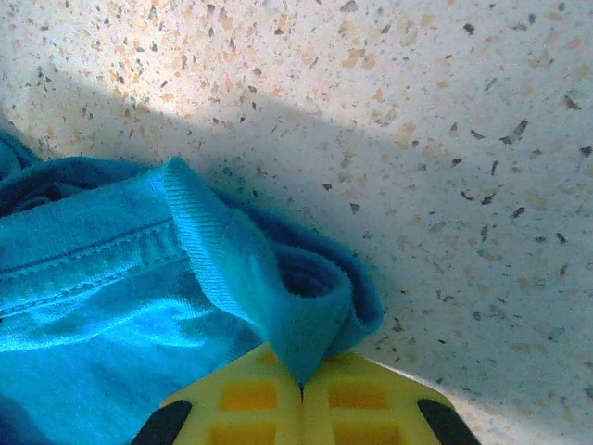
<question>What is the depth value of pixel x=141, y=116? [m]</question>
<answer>0.109 m</answer>
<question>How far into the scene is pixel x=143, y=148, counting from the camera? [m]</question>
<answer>0.111 m</answer>
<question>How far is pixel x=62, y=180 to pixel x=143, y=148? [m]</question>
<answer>0.035 m</answer>
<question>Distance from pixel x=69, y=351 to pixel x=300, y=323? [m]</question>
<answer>0.112 m</answer>
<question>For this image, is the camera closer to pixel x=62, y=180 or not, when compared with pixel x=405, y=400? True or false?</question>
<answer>false</answer>
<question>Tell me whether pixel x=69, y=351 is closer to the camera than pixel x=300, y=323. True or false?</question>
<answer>false</answer>
